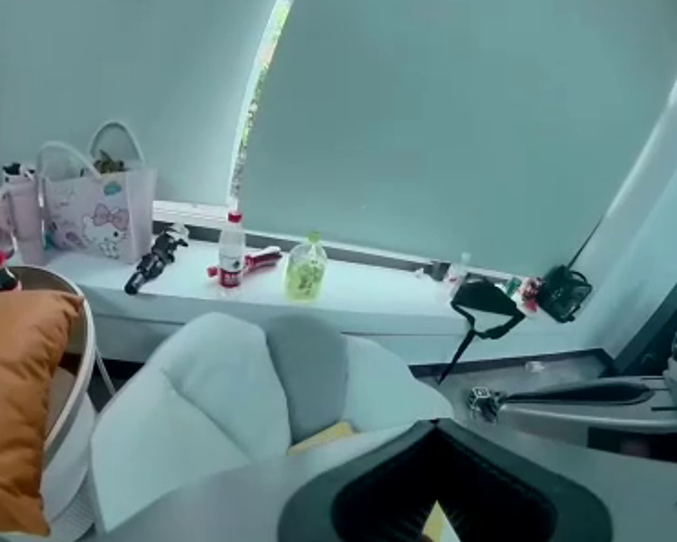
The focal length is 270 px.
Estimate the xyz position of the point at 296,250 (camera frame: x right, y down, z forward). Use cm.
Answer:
(-11.3, -5.4, 77.0)

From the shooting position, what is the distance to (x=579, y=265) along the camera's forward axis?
4.002 ft

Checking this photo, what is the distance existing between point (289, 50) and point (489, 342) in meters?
1.31

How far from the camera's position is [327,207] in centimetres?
86.6

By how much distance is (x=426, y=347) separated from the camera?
1.03 metres

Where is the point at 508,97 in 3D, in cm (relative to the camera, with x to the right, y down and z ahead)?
(51.7, -59.9, 72.0)

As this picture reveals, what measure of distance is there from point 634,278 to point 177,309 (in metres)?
2.43

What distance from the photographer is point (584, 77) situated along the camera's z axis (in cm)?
66.2

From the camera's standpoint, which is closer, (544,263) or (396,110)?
(396,110)

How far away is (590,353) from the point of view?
156.4 cm

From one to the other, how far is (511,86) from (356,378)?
1.04 metres

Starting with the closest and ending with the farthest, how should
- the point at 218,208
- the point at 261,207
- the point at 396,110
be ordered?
the point at 396,110 < the point at 261,207 < the point at 218,208

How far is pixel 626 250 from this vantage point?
0.98m

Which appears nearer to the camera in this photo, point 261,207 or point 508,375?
point 261,207

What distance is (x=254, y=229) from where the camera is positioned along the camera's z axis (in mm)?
862

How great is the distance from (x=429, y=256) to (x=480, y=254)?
0.846 ft

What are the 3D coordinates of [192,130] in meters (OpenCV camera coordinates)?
(-0.442, -0.403, 0.778)

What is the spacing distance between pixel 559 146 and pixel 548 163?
85 mm

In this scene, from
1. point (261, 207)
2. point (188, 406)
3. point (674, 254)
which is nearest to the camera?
point (188, 406)

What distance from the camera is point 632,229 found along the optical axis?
94.5cm

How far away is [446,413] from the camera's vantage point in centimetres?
69.6

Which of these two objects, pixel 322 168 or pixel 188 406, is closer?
pixel 188 406

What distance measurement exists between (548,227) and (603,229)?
1.637 feet
